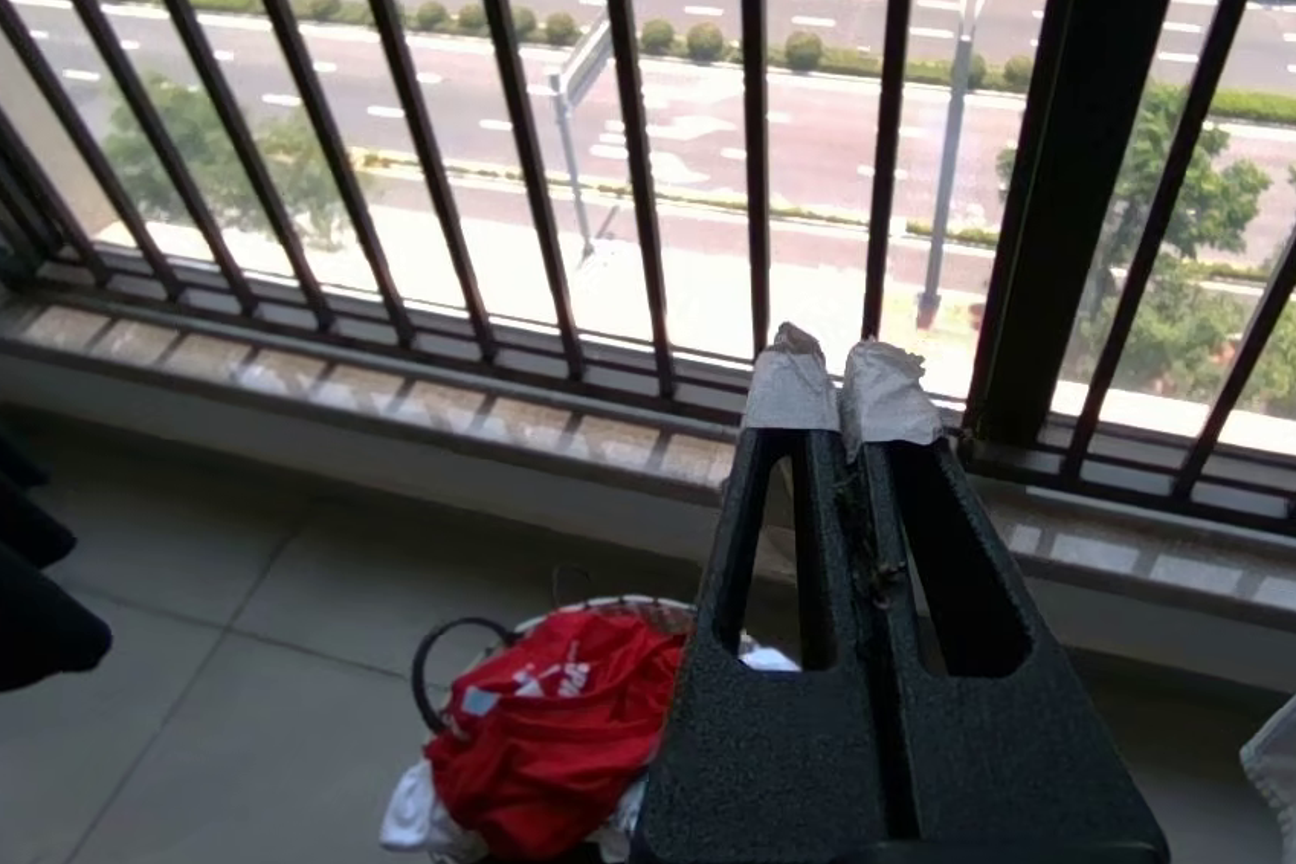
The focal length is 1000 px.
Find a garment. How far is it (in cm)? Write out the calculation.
Location: (545, 744)
Opposite edges: (476, 830), (624, 615)
Span in the image = √((624 - 476)² + (830 - 615)²) = 261 px
True span ≈ 24.3 cm
Depth = focal length · true span / span in the image = 1000 · 24.3 / 261 = 93.1 cm
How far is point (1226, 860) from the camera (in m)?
1.175
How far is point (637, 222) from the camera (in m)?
1.073
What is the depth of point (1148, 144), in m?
0.888
